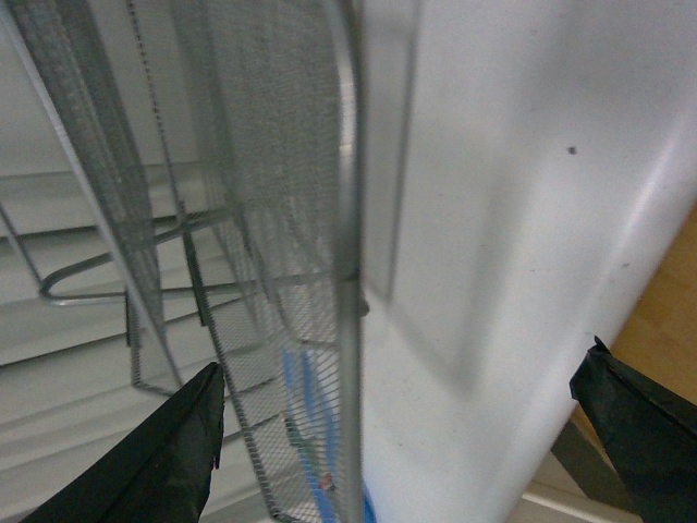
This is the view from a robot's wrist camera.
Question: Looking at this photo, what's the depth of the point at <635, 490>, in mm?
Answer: About 85 mm.

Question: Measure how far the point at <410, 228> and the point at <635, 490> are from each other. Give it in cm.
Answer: About 20.6 cm.

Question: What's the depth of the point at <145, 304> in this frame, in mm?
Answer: About 219 mm.

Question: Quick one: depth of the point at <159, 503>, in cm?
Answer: About 7.2 cm.

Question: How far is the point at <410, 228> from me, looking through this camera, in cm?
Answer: About 27.8 cm.

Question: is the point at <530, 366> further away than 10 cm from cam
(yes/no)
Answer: Yes.

